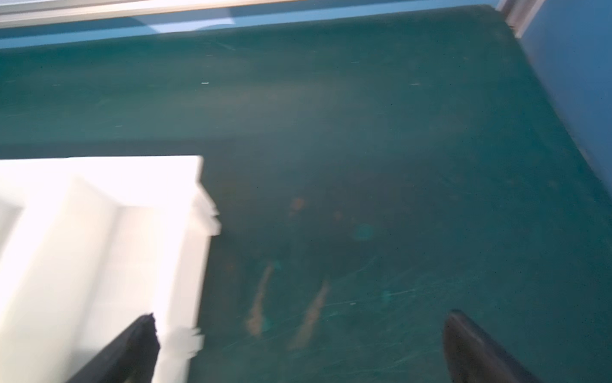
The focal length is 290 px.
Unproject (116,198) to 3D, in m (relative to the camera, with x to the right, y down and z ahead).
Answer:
(-0.188, 0.006, 0.278)

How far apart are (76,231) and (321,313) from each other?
221 millimetres

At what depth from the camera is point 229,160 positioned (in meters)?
0.33

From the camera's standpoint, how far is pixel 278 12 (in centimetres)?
41.2

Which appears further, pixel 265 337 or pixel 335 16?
pixel 335 16

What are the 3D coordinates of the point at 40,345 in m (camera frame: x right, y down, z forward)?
(-0.199, 0.107, 0.216)

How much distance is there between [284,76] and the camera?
37.9 cm

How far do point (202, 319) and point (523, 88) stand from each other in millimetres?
427

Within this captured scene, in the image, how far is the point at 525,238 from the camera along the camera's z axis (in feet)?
0.92

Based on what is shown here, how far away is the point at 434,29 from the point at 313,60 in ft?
0.59

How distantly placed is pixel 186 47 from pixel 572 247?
502 mm

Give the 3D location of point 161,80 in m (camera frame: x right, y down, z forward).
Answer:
(-0.201, -0.145, 0.384)

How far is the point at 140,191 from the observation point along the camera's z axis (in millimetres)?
267

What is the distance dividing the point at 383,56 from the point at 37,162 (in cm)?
39.7

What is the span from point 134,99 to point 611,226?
535mm

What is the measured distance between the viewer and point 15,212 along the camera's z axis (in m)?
0.30

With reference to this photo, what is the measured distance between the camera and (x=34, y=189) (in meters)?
0.26

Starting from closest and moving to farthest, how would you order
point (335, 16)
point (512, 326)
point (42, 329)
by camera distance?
point (42, 329) → point (512, 326) → point (335, 16)

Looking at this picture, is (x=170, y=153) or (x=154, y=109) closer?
(x=170, y=153)

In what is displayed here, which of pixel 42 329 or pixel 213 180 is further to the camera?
pixel 213 180

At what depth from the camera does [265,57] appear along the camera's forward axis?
395 millimetres

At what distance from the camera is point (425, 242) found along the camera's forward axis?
280mm

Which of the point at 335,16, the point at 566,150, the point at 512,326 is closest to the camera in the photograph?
the point at 512,326
